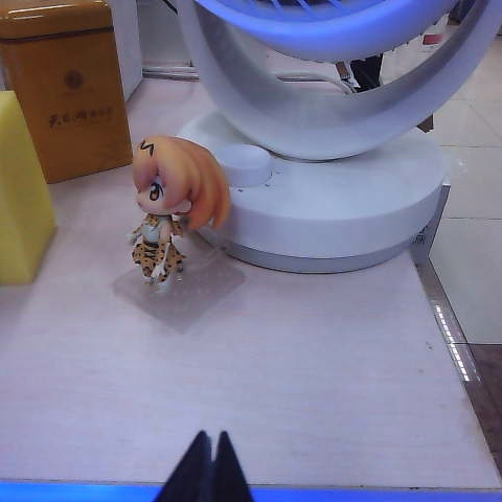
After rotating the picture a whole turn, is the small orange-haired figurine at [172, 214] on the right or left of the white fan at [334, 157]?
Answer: Left.
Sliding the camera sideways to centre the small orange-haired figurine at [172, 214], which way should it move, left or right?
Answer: Left.
